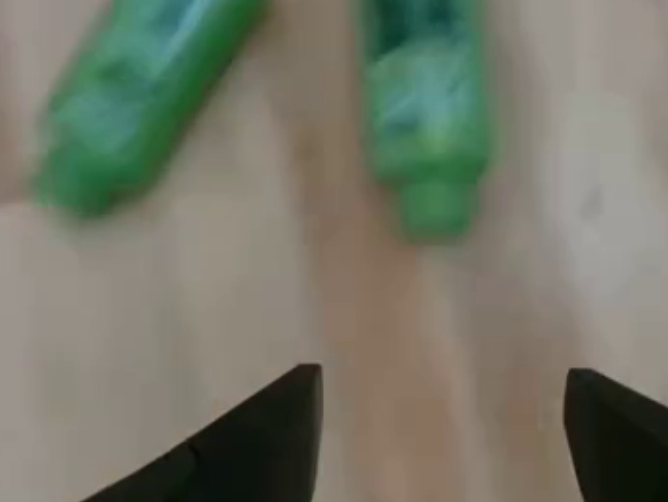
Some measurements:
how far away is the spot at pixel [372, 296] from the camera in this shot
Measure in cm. 20.3 cm.
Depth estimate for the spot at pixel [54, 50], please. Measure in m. Roughly 0.232 m.
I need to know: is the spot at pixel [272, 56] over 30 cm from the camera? no
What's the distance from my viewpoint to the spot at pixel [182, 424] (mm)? I'd say 209 mm.
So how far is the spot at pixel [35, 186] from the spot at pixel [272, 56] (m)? My estimate is 0.095 m.
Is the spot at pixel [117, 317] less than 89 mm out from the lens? no
